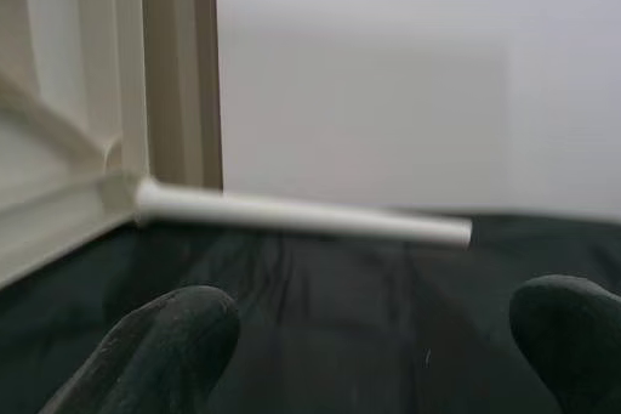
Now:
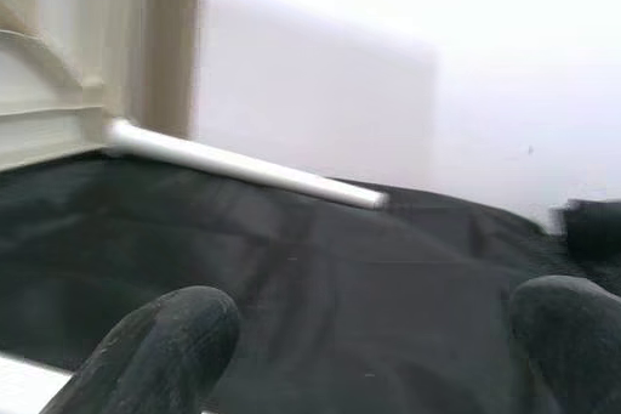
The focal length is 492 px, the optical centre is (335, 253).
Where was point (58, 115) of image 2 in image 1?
[76, 191]
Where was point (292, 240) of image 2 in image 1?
[408, 319]
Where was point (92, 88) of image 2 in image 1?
[111, 149]
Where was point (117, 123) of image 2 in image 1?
[142, 185]
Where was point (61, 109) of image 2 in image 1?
[77, 184]
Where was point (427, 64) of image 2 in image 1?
[494, 63]
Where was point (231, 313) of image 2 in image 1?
on the gripper
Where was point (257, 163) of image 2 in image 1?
[316, 209]
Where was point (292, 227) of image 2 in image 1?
[396, 296]
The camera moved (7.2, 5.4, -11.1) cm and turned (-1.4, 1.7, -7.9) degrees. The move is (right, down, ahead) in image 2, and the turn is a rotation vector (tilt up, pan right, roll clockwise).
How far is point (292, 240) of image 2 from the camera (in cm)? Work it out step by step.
Match in image 1: (408, 319)
Lens distortion: small
Without the rotation = (408, 319) rotated by (1.4, -1.7, 7.9) degrees = (384, 315)
Parallax in x = 384 − 292 = 92 px
Pixels from centre = 384 − 335 = 49 px
Depth = (focal length × move right − pixels from centre × move ahead) / parallax = (492 × 7.2 − 49 × (-11.1)) / 92 = (3542.4 − (-543.9)) / 92 = 4086.3 / 92 = 44.4 cm
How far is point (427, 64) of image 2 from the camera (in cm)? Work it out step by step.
Match in image 1: (494, 63)
Lens distortion: small
Without the rotation = (494, 63) rotated by (1.4, -1.7, 7.9) degrees = (505, 74)
Parallax in x = 505 − 427 = 78 px
Pixels from centre = 505 − 335 = 170 px
Depth = (focal length × move right − pixels from centre × move ahead) / parallax = (492 × 7.2 − 170 × (-11.1)) / 78 = (3542.4 − (-1887)) / 78 = 5429.4 / 78 = 69.6 cm
